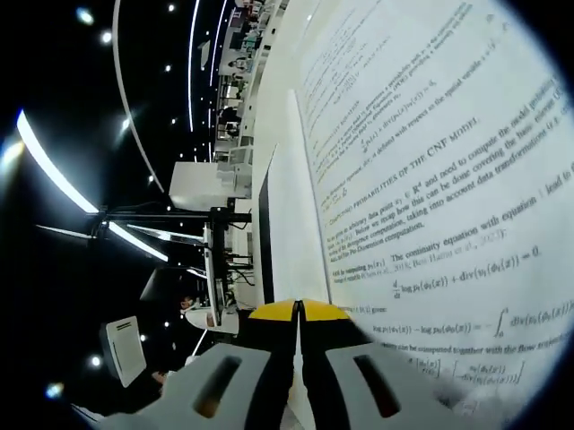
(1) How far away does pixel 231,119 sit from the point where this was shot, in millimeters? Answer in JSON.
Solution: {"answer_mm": 4000}
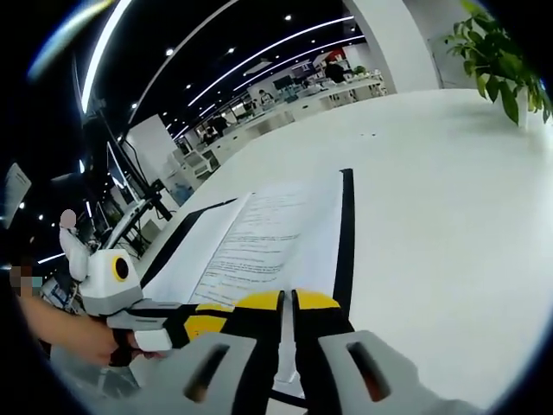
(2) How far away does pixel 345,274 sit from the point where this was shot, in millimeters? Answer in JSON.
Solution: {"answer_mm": 153}
